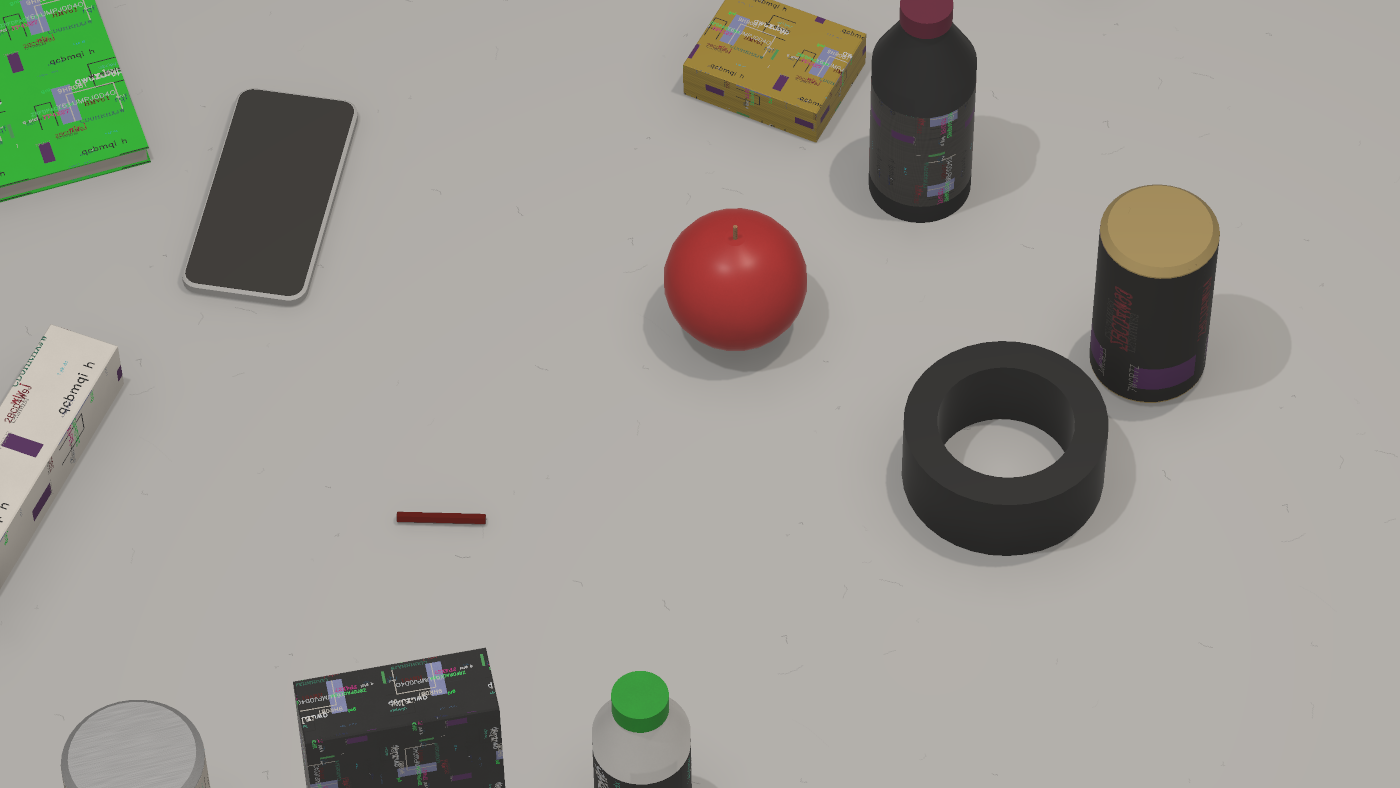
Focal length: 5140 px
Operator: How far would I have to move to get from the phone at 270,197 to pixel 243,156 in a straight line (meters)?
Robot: 0.04
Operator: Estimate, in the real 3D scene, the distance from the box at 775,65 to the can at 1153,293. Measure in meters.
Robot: 0.32
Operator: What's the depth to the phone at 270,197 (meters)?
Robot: 2.99
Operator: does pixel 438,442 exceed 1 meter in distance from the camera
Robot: Yes
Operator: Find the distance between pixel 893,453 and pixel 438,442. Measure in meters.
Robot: 0.26
